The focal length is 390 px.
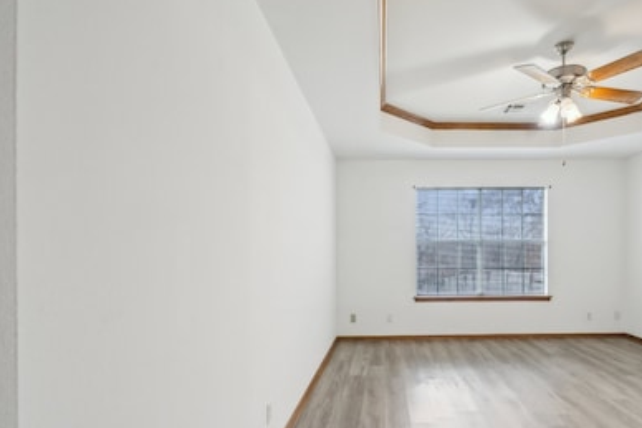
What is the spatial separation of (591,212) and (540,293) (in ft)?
4.21

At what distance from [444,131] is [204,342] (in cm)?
400

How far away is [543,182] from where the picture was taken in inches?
191

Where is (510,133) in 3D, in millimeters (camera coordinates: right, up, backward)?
(2303, 961, -4482)

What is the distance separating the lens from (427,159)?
16.7ft

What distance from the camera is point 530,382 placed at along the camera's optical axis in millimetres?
3046

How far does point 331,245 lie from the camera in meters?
4.72

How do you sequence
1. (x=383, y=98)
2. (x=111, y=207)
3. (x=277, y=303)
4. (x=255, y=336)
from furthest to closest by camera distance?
1. (x=383, y=98)
2. (x=277, y=303)
3. (x=255, y=336)
4. (x=111, y=207)

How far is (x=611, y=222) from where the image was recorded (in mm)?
4665

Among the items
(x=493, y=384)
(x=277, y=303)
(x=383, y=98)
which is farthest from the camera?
(x=383, y=98)

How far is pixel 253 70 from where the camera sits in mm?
1983

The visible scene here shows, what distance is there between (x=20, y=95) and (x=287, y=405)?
7.11 feet

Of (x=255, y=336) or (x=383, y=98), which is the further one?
(x=383, y=98)

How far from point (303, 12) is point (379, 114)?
174cm

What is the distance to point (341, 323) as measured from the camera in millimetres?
5020

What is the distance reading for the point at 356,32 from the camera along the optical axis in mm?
2205

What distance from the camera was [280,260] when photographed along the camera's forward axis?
7.83 feet

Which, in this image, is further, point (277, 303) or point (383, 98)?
point (383, 98)

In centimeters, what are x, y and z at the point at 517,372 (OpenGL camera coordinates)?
(188, -151, -333)

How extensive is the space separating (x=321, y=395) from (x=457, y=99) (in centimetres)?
303

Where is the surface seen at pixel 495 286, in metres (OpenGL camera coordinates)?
(2.38, -0.99, -4.89)

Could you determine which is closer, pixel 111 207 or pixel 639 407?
pixel 111 207

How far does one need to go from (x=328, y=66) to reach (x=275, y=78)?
0.46m
